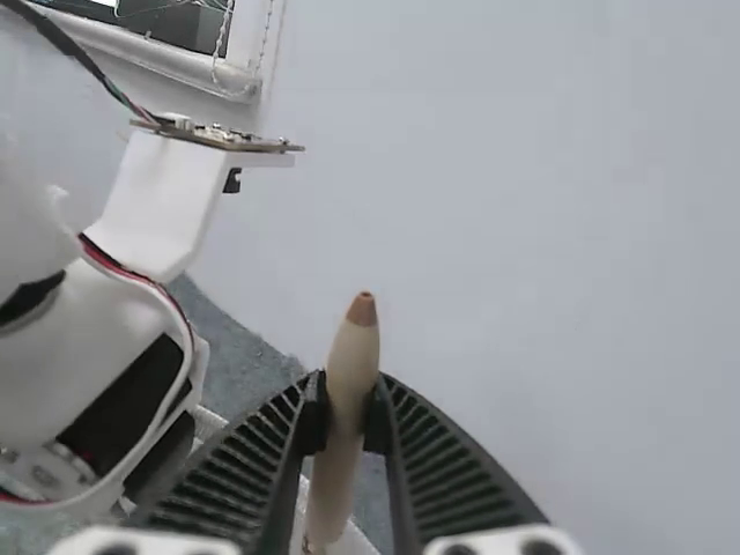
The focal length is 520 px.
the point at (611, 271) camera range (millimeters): 369
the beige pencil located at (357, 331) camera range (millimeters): 116
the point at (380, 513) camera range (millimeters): 414
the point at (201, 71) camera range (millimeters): 554
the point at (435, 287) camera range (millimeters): 458
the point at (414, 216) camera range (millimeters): 457
